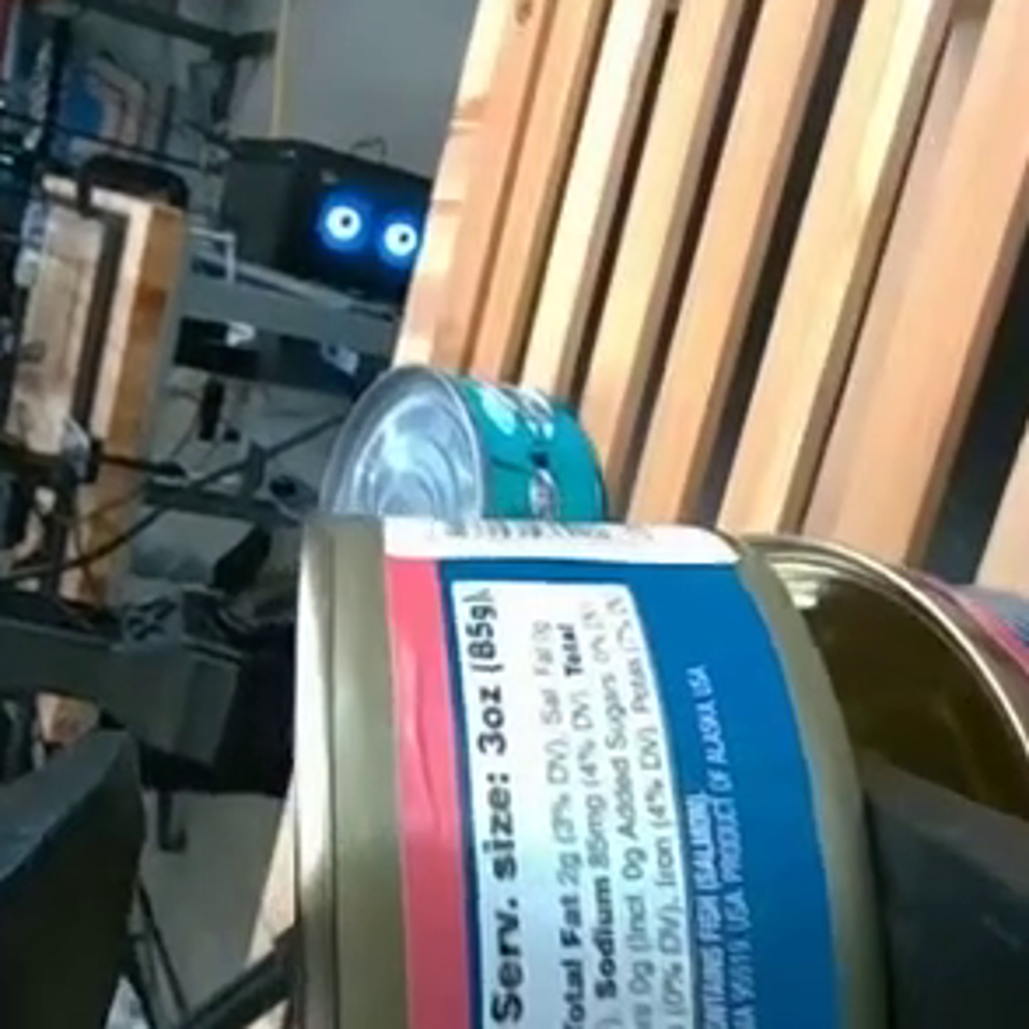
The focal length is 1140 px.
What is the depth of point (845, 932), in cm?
8.5
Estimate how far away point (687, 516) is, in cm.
22.9
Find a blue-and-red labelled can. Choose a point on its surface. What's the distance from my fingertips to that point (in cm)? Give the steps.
Where the fingertips would meet: pixel (483, 795), depth ≈ 10.9 cm
Blue-and-red labelled can: pixel (593, 960), depth ≈ 8.2 cm
Ahead = object depth − fingertip depth = 8.2 − 10.9 = -2.7 cm
Right of the fingertips ≈ 0.5 cm
Down from the fingertips ≈ 0.8 cm
Total distance = √(ahead² + right² + down²) = √((-2.7)² + 0.5² + 0.8²) = 2.9 cm
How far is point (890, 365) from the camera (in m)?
0.183
